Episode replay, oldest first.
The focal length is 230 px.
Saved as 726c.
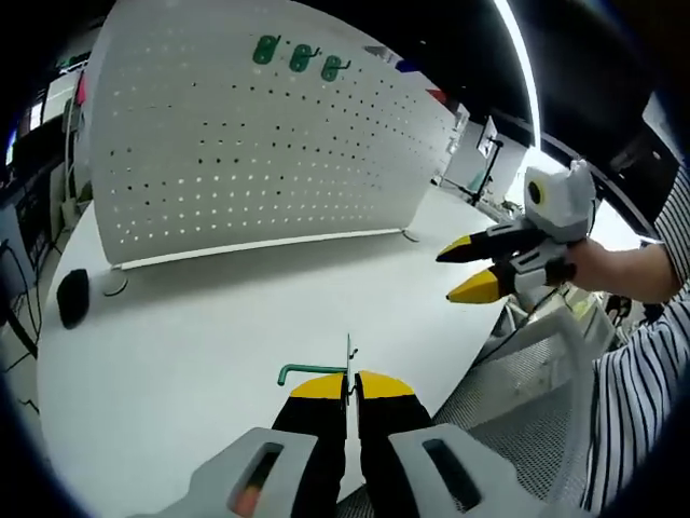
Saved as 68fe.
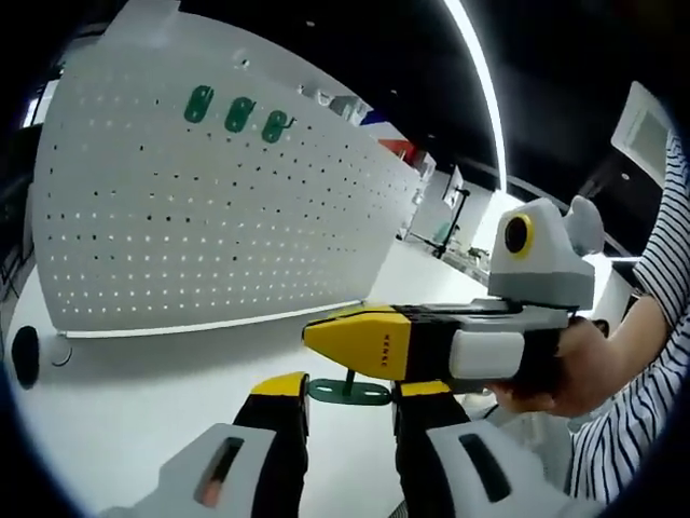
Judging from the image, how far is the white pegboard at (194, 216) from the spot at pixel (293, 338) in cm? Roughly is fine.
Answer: 26
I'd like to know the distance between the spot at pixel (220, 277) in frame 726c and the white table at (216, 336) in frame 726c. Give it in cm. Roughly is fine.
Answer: 10
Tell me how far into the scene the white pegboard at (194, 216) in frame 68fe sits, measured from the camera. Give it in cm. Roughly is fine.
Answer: 23
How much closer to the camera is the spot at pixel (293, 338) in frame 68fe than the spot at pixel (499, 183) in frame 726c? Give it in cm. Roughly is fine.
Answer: 379
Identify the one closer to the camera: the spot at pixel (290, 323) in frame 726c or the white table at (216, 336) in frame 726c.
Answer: white table at (216, 336) in frame 726c
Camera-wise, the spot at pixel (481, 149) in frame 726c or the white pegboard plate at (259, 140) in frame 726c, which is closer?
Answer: white pegboard plate at (259, 140) in frame 726c
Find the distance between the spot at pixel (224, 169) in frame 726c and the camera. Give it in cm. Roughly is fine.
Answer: 26
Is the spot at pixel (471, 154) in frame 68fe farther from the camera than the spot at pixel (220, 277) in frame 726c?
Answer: Yes
